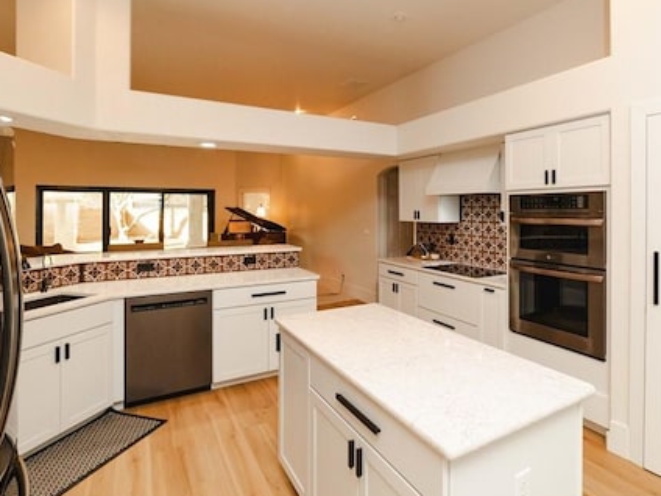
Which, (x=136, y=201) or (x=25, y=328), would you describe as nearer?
(x=25, y=328)

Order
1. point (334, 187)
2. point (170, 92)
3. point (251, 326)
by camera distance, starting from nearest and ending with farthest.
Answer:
point (251, 326) < point (170, 92) < point (334, 187)

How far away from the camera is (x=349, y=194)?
663cm

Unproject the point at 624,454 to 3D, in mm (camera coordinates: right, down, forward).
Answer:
(1754, 1224, 2258)

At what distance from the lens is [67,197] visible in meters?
7.06

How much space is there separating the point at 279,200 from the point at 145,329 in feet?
20.7

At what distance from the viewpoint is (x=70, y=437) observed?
282cm

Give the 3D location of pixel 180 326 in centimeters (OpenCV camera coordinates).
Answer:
(-114, 60, 326)

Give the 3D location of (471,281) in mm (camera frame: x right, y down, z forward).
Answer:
(1266, 290, 3430)

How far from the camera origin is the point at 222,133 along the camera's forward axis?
3.41 metres

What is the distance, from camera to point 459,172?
151 inches

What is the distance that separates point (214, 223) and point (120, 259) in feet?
16.7

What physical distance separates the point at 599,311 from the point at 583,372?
0.44 meters

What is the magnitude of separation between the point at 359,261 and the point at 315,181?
2116mm

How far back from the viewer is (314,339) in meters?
1.89

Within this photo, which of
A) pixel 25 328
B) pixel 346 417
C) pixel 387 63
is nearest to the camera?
pixel 346 417

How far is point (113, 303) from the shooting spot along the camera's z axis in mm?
3086

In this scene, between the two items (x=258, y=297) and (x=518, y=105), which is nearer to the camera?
(x=518, y=105)

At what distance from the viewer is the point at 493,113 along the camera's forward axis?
303 centimetres

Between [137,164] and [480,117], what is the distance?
655 cm

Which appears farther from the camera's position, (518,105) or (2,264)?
(518,105)

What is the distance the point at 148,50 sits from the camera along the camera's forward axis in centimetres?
442

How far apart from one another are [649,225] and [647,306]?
1.50 feet
